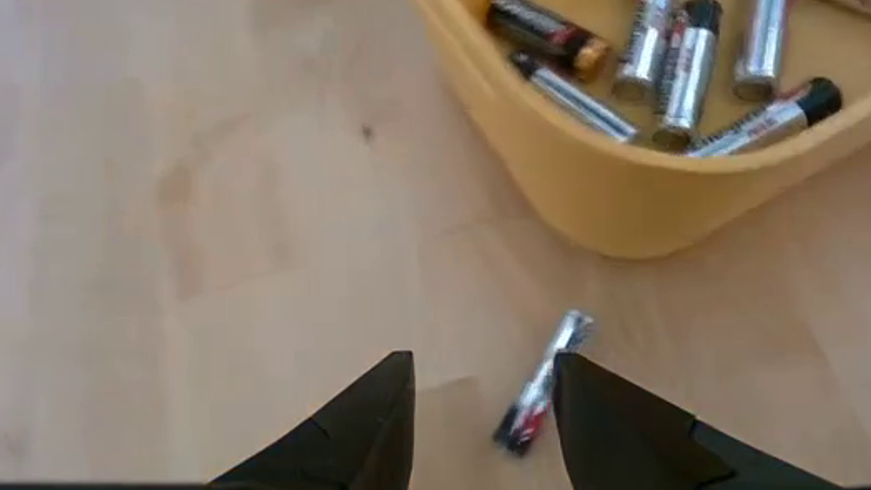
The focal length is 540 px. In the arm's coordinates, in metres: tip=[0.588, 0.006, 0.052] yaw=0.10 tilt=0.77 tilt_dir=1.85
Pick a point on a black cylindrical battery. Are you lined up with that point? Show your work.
Black cylindrical battery: pixel (519, 19)
Spot straight below the gripper: (508, 408)
Gap right in the image ≈ 0.011 m
Gap up in the image ≈ 0.127 m
Image right, in the arm's axes = (cos(yaw), sin(yaw)) = (cos(0.10), sin(0.10)) = (0.995, 0.100)
Image up, in the arm's axes = (-sin(yaw), cos(yaw)) = (-0.100, 0.995)
Move = gap right * image right + gap up * image up = 0.011 * (0.995, 0.100) + 0.127 * (-0.100, 0.995) = (-0.002, 0.127) m
New position = tip + move = (0.588, 0.006) + (-0.002, 0.127) = (0.586, 0.133) m
Distance to move = sqrt((-0.002)^2 + 0.127^2) = 0.127 m
Lined up (within 0.02 m)? 0.127 >= 0.02, so no
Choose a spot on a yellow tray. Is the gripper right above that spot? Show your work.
Yellow tray: pixel (634, 200)
Spot straight below the gripper: (508, 408)
Gap right in the image ≈ 0.029 m
Gap up in the image ≈ 0.029 m
Image right, in the arm's axes = (cos(yaw), sin(yaw)) = (cos(0.10), sin(0.10)) = (0.995, 0.100)
Image up, in the arm's axes = (-sin(yaw), cos(yaw)) = (-0.100, 0.995)
Move = gap right * image right + gap up * image up = 0.029 * (0.995, 0.100) + 0.029 * (-0.100, 0.995) = (0.026, 0.032) m
New position = tip + move = (0.588, 0.006) + (0.026, 0.032) = (0.614, 0.038) m
Distance to move = sqrt(0.026^2 + 0.032^2) = 0.041 m
Lined up (within 0.02 m)? 0.041 >= 0.02, so no
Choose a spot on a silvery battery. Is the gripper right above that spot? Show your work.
Silvery battery: pixel (697, 24)
Spot straight below the gripper: (508, 408)
Gap right in the image ≈ 0.067 m
Gap up in the image ≈ 0.117 m
Image right, in the arm's axes = (cos(yaw), sin(yaw)) = (cos(0.10), sin(0.10)) = (0.995, 0.100)
Image up, in the arm's axes = (-sin(yaw), cos(yaw)) = (-0.100, 0.995)
Move = gap right * image right + gap up * image up = 0.067 * (0.995, 0.100) + 0.117 * (-0.100, 0.995) = (0.055, 0.123) m
New position = tip + move = (0.588, 0.006) + (0.055, 0.123) = (0.643, 0.129) m
Distance to move = sqrt(0.055^2 + 0.123^2) = 0.135 m
Lined up (within 0.02 m)? 0.135 >= 0.02, so no
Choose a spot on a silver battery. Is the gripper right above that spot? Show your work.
Silver battery: pixel (760, 62)
Spot straight below the gripper: (508, 408)
Gap right in the image ≈ 0.083 m
Gap up in the image ≈ 0.100 m
Image right, in the arm's axes = (cos(yaw), sin(yaw)) = (cos(0.10), sin(0.10)) = (0.995, 0.100)
Image up, in the arm's axes = (-sin(yaw), cos(yaw)) = (-0.100, 0.995)
Move = gap right * image right + gap up * image up = 0.083 * (0.995, 0.100) + 0.100 * (-0.100, 0.995) = (0.073, 0.108) m
New position = tip + move = (0.588, 0.006) + (0.073, 0.108) = (0.661, 0.114) m
Distance to move = sqrt(0.073^2 + 0.108^2) = 0.130 m
Lined up (within 0.02 m)? 0.130 >= 0.02, so no
